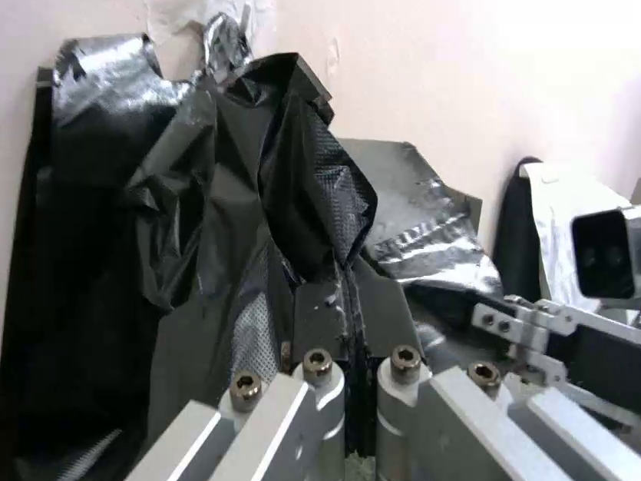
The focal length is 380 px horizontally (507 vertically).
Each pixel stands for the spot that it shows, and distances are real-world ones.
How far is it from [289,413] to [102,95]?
25.9 cm

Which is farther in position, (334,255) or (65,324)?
(65,324)

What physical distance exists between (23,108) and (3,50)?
0.097 feet

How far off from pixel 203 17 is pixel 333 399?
32.3 cm

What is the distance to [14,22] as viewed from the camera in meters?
0.253

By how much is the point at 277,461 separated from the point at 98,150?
259 millimetres

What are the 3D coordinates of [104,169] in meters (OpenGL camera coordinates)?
(-0.160, 0.039, -0.275)

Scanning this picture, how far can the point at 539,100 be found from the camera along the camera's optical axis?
38.66 inches

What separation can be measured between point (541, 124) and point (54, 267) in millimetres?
1114

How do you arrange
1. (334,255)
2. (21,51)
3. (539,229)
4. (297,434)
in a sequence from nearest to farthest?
(297,434), (334,255), (21,51), (539,229)

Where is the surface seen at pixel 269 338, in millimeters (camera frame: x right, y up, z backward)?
(-19, -27, -139)

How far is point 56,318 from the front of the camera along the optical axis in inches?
10.99

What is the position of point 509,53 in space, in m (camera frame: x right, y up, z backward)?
(0.411, 0.305, -0.823)

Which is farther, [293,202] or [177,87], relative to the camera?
[177,87]

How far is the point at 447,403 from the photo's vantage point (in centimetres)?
8.6

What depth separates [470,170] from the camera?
2.563 feet

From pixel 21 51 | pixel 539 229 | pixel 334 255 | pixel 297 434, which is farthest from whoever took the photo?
pixel 539 229

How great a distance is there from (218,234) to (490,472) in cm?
12.6

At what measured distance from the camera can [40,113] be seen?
0.267 metres

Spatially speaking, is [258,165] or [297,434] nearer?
[297,434]

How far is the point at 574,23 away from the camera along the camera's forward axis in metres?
1.090

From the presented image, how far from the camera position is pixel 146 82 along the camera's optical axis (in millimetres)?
288

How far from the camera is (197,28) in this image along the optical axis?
343 millimetres
